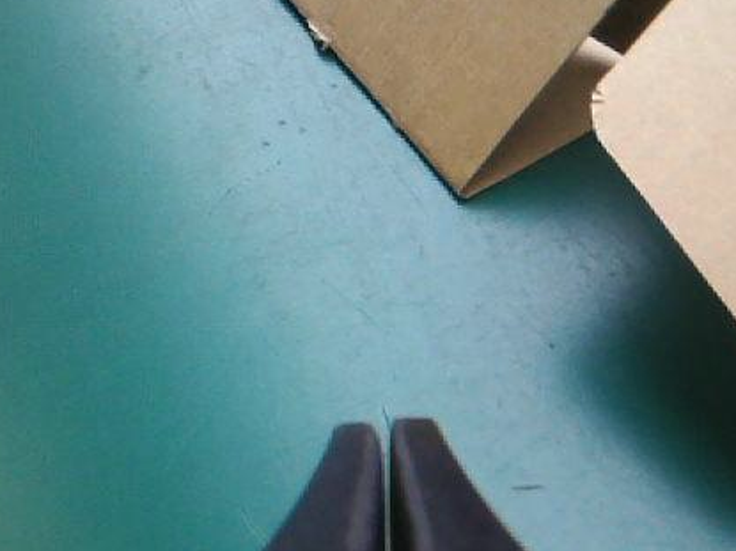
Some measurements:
Q1. What is the depth value of the spot at 343,413? Answer in centimetres.
A1. 30.1 centimeters

Q2. What is the depth value of the spot at 219,463? Answer in centimetres.
A2. 29.5 centimeters

Q3. What is the depth value of the spot at 577,231? Answer in centimetres.
A3. 33.4 centimeters

Q4. What is the depth value of the spot at 91,68? Answer in centimetres.
A4. 41.5 centimeters

Q5. What is the depth value of the spot at 100,7? Answer in centimetres.
A5. 44.0 centimeters

